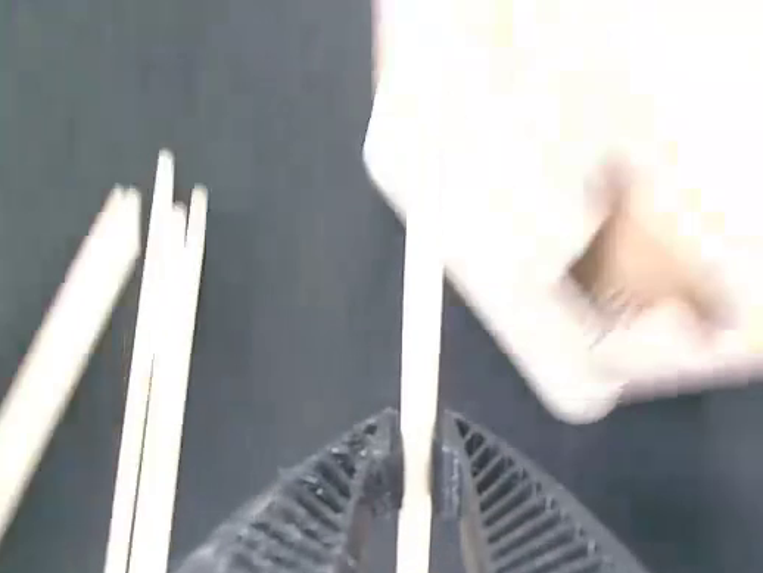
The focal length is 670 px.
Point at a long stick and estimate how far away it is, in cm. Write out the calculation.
Location: (50, 368)
Opposite edges: (26, 352), (79, 378)
Size in pixels = sqrt((79 - 26)**2 + (378 - 352)**2) = 59 px
Actual size ~ 2.0 cm
Distance = focal length * actual size / size in pixels = 670 * 2.0 / 59 = 22.7 cm
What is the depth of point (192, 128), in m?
0.24
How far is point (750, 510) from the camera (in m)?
0.26
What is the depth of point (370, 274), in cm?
24.9
